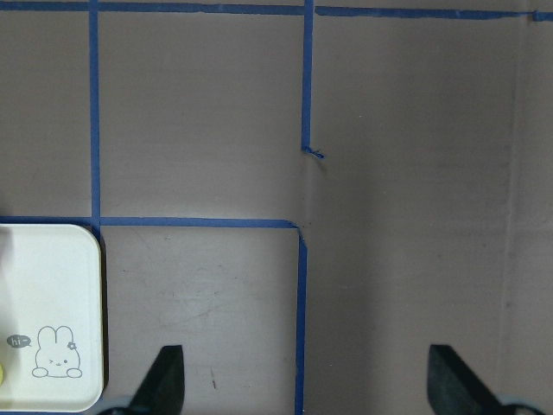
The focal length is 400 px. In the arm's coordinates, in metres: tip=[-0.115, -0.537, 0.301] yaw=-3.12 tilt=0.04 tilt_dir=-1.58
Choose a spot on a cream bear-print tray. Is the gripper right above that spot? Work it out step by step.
Cream bear-print tray: pixel (50, 277)
Spot straight below the gripper: (289, 240)
Error right in the picture ≈ -0.278 m
Error up in the picture ≈ -0.040 m
Picture right, in the arm's axes = (cos(yaw), sin(yaw)) = (cos(-3.12), sin(-3.12)) = (-1.000, -0.022)
Picture up, in the arm's axes = (-sin(yaw), cos(yaw)) = (0.022, -1.000)
Move = error right * picture right + error up * picture up = -0.278 * (-1.000, -0.022) + (-0.040) * (0.022, -1.000) = (0.277, 0.046) m
Goal = tip + move = (-0.115, -0.537) + (0.277, 0.046) = (0.162, -0.491) m
Length of the move = sqrt(0.277^2 + 0.046^2) = 0.281 m
Lined up (within 0.02 m)? 0.281 >= 0.02, so no
